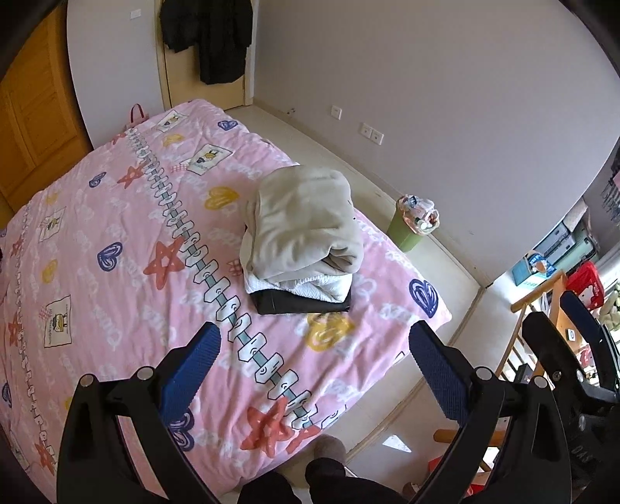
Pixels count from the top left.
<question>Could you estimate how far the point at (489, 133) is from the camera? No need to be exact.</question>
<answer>about 848 millimetres</answer>
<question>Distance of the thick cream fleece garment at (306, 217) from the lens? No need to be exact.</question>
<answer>about 504 millimetres</answer>
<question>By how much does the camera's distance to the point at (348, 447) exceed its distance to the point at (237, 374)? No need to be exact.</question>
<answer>about 262 millimetres</answer>
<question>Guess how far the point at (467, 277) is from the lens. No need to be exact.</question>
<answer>about 1319 millimetres</answer>
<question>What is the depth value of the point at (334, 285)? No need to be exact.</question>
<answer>about 531 millimetres</answer>
